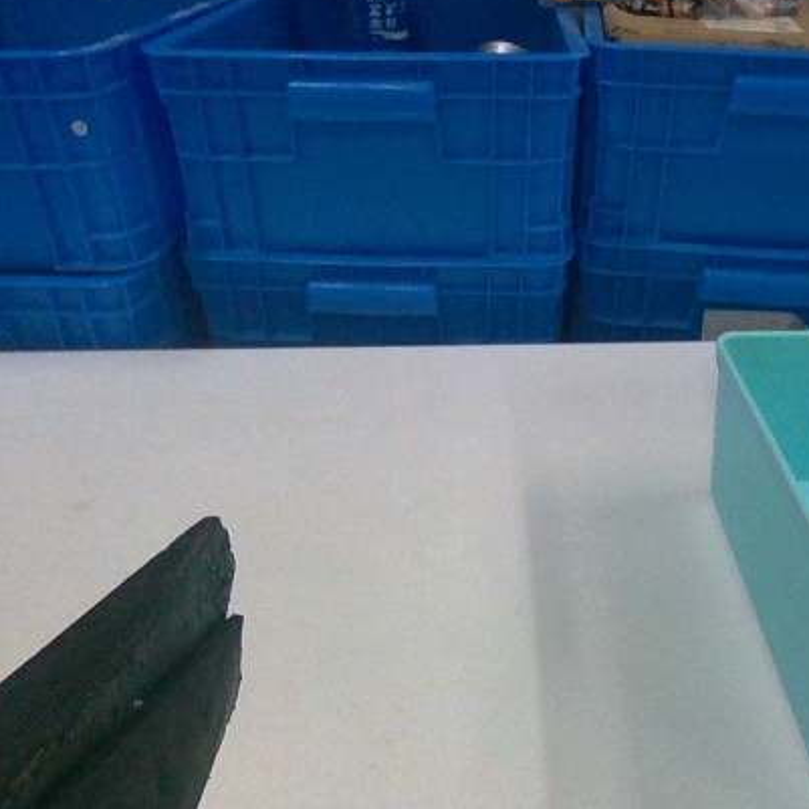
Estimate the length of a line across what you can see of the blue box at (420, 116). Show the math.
Physical size ≈ 29.3 cm
Edges: (169, 114), (575, 118)
Size in the image = √((575 - 169)² + (118 - 114)²) = 406 px
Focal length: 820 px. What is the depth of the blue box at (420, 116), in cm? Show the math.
Distance = focal length × physical size / size in the image = 820 × 29.3 / 406 = 59.2 cm
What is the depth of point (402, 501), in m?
0.48
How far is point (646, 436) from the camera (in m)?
0.53
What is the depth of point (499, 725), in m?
0.35
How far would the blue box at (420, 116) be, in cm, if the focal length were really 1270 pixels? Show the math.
Distance = focal length × physical size / size in the image = 1270 × 29.3 / 406 = 91.7 cm
